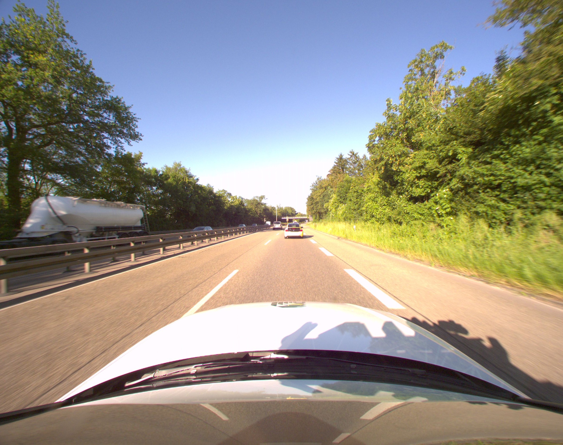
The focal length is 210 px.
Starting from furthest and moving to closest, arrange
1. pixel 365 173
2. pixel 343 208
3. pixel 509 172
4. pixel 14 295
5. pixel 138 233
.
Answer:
pixel 343 208
pixel 365 173
pixel 138 233
pixel 509 172
pixel 14 295

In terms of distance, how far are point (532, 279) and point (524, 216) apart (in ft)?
14.8

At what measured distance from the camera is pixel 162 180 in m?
41.1

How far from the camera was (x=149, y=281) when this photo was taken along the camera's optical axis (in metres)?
5.67

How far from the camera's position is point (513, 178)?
23.8ft

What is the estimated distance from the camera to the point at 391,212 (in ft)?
50.2

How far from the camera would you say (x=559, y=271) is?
415 centimetres

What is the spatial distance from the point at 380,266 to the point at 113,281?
801 centimetres

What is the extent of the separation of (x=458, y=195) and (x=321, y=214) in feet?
162

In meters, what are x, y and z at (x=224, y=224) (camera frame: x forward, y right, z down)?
(71.48, -20.64, 1.17)

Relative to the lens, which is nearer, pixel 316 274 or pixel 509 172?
pixel 316 274

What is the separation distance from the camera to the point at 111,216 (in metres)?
17.1

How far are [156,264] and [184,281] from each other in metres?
3.11

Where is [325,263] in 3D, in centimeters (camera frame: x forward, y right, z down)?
(777, 148, 153)

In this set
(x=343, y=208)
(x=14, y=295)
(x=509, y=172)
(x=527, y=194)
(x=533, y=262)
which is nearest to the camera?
(x=14, y=295)

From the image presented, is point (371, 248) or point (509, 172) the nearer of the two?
point (509, 172)

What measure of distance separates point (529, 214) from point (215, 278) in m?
10.4

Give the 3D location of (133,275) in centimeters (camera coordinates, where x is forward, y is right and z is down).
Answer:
(633, -457, 160)

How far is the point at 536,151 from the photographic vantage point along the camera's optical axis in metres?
6.75

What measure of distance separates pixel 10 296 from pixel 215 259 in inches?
208

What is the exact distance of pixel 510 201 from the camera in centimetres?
779

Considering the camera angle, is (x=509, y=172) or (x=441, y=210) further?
(x=441, y=210)

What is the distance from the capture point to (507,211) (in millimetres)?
7861
